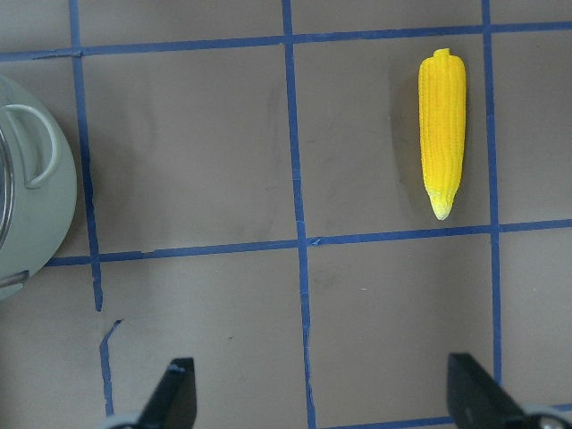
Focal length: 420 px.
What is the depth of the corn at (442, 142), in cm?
46.2
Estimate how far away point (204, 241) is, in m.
0.490
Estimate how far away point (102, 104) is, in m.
0.473
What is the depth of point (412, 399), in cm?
51.7
